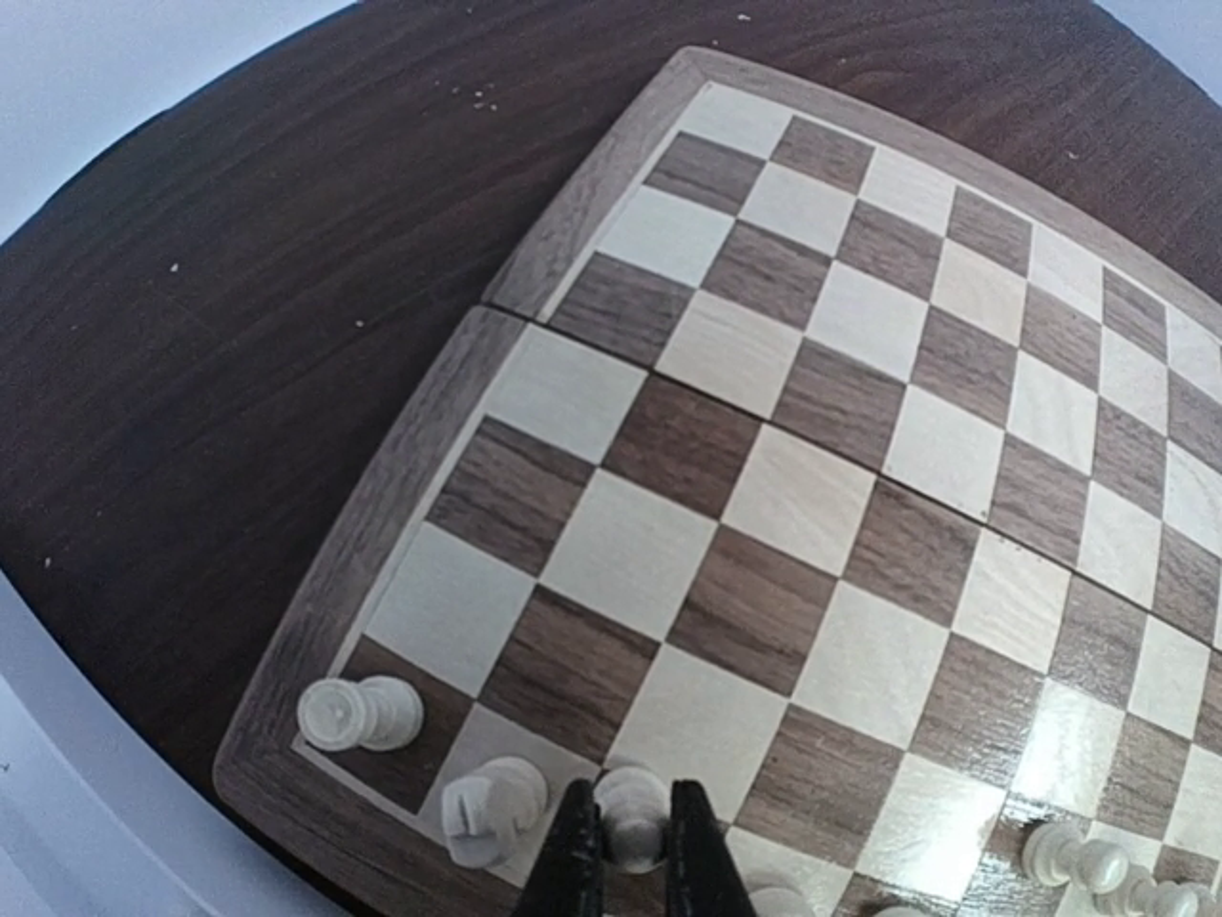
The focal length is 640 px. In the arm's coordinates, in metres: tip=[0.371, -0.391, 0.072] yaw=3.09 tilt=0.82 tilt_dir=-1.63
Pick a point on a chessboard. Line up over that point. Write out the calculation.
Chessboard: pixel (799, 491)
Going straight down, the gripper lands at: (635, 809)
Offset right in the image ≈ 0.039 m
Offset up in the image ≈ 0.067 m
Image right, in the arm's axes = (cos(yaw), sin(yaw)) = (cos(3.09), sin(3.09)) = (-0.999, 0.052)
Image up, in the arm's axes = (-sin(yaw), cos(yaw)) = (-0.052, -0.999)
Move = offset right × image right + offset up × image up = 0.039 × (-0.999, 0.052) + 0.067 × (-0.052, -0.999) = (-0.042, -0.065) m
Goal = tip + move = (0.371, -0.391) + (-0.042, -0.065) = (0.329, -0.456) m
Length of the move = √((-0.042)² + (-0.065)²) = 0.077 m
Lined up before the move (within 0.02 m)? 0.077 ≥ 0.02, so no
